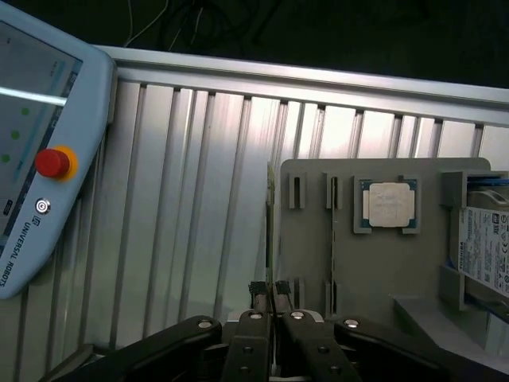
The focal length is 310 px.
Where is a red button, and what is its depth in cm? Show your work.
Pixel: (52, 162)
Edges: (52, 149), (52, 177)
Span in the image = 177 - 149 = 28 px
True span ≈ 2.8 cm
Depth = focal length * true span / span in the image = 310 * 2.8 / 28 = 31.0 cm
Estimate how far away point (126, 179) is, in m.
0.36
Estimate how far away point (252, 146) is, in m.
0.34
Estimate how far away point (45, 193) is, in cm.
32.8
